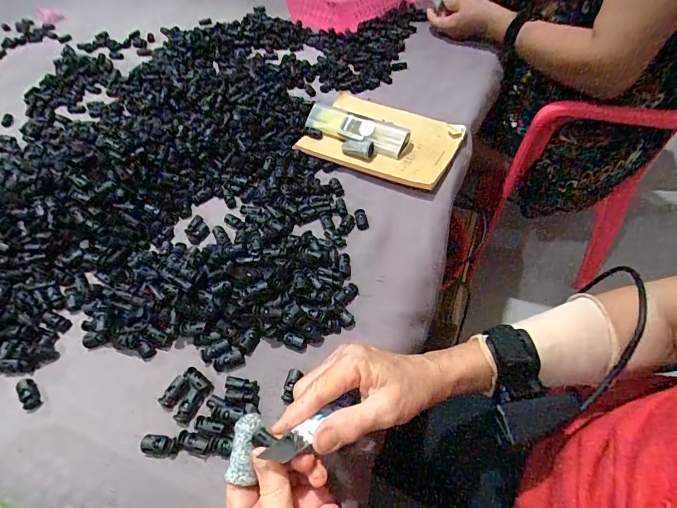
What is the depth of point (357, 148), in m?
0.53
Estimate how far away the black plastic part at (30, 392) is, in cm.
34.2
